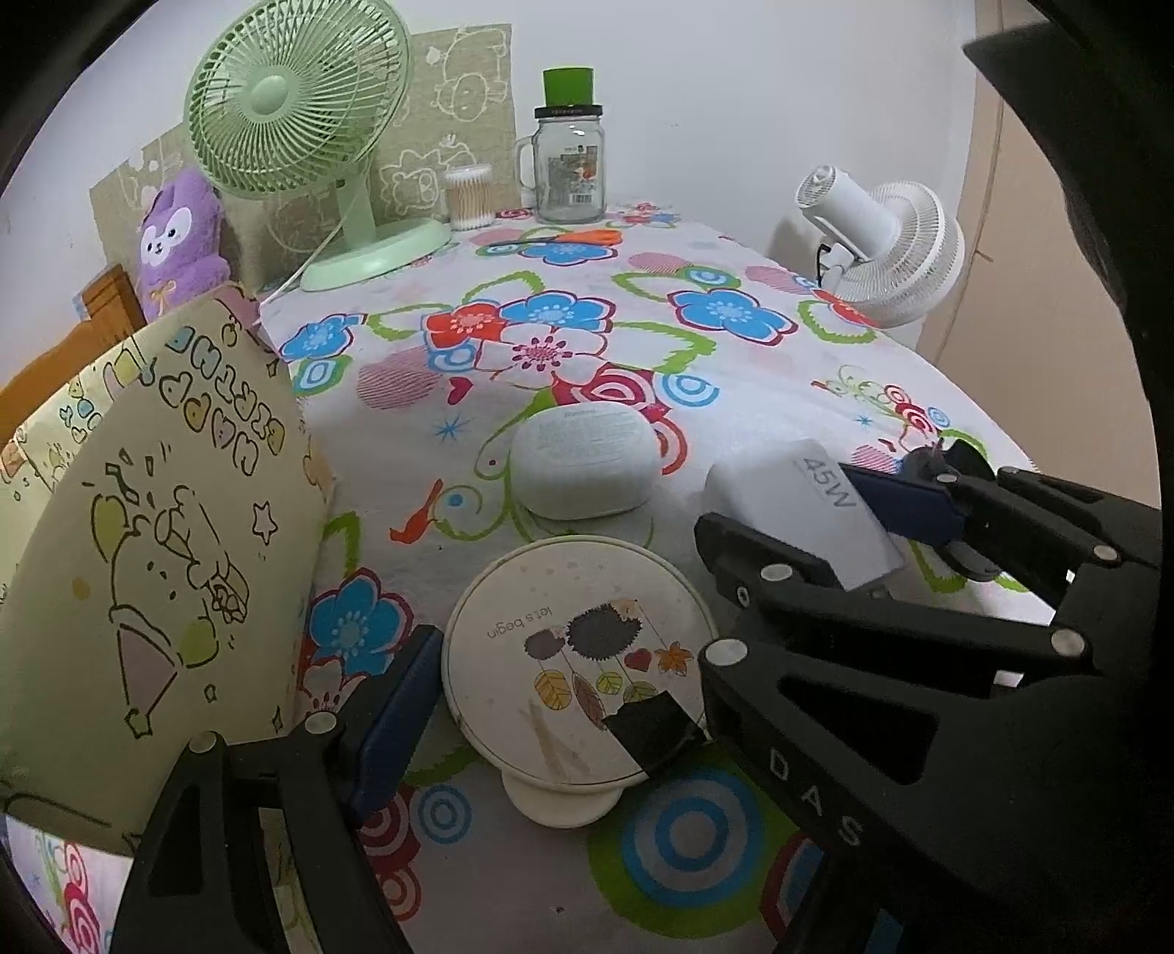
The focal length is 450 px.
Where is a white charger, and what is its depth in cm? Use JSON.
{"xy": [580, 461], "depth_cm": 14.4}
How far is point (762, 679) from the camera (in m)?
0.061
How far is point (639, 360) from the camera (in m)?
0.218
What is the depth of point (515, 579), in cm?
12.5
